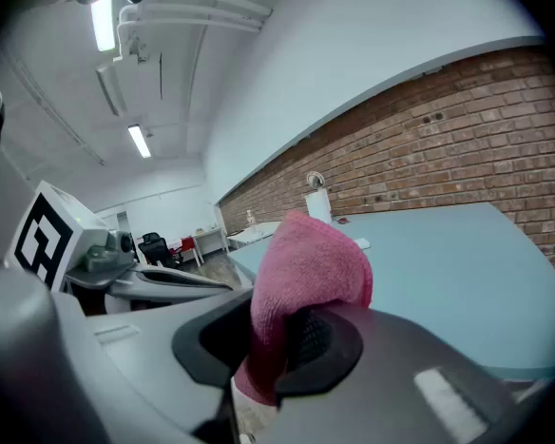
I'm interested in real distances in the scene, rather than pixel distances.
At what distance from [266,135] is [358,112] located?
82.1 cm

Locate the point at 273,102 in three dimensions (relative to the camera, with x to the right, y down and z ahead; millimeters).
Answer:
(-27, -1032, 1023)

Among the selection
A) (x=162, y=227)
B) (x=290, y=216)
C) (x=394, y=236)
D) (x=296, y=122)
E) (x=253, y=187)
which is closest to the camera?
(x=290, y=216)

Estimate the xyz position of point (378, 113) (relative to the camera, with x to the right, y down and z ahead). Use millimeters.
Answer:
(578, -606, 600)

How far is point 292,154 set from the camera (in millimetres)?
1234

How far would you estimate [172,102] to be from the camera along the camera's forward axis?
1.623 meters

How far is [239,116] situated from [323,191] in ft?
4.907

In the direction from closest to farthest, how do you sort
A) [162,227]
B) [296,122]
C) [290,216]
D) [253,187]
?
[290,216]
[296,122]
[253,187]
[162,227]

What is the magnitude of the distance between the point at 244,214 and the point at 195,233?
1.708 meters

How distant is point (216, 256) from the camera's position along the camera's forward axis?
11.227ft

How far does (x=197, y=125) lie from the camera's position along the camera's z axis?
8.121ft

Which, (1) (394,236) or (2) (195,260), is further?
(2) (195,260)

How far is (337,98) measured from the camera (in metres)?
0.635

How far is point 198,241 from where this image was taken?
3.508 m

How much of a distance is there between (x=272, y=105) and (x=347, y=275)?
1.426 m

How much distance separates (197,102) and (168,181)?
2330 mm

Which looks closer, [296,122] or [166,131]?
[296,122]

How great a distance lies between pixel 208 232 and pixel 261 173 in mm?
2322

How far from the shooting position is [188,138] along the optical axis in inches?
110.88

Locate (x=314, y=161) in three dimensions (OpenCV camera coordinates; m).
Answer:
(0.293, -0.481, 1.073)

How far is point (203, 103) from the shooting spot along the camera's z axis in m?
1.936

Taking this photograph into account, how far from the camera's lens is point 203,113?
2.209 meters

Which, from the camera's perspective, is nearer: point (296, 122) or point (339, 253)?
point (339, 253)
